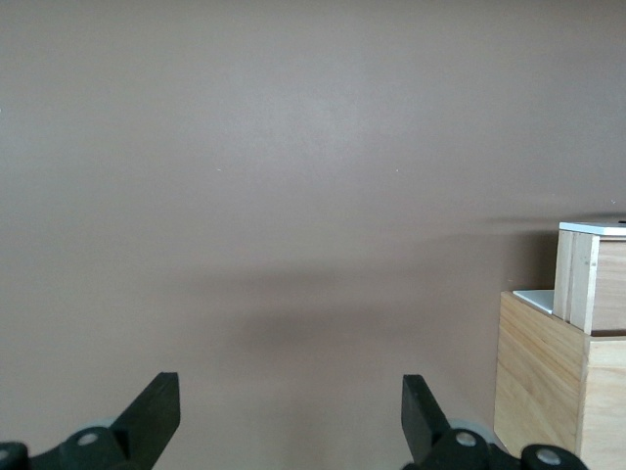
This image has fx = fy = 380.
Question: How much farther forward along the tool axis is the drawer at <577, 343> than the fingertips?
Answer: 27.6 cm from the fingertips.

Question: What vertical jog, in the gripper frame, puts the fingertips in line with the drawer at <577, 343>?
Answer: You'd move 8.6 cm down.

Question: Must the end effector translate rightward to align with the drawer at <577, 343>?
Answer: Yes

